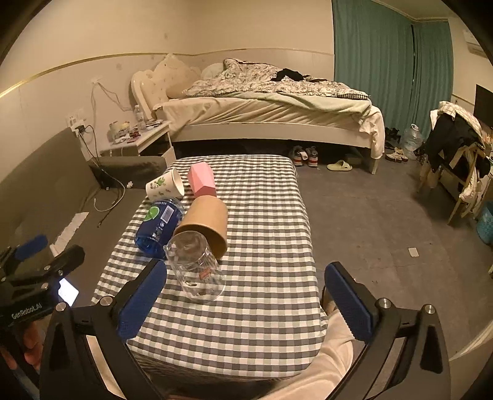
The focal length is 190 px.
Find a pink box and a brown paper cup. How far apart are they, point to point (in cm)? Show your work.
Pink box: at (201, 175), depth ≈ 41.4 cm
Brown paper cup: at (206, 217), depth ≈ 27.8 cm
Gap in the image plane ≈ 9.5 cm
Depth gap = 41.4 − 27.8 = 13.6 cm
Total distance = √(gap in the image plane² + depth gap²) = √(9.5² + 13.6²) = 16.6 cm
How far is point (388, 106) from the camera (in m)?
2.11
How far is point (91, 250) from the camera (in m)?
0.56
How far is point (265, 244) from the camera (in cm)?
32.9
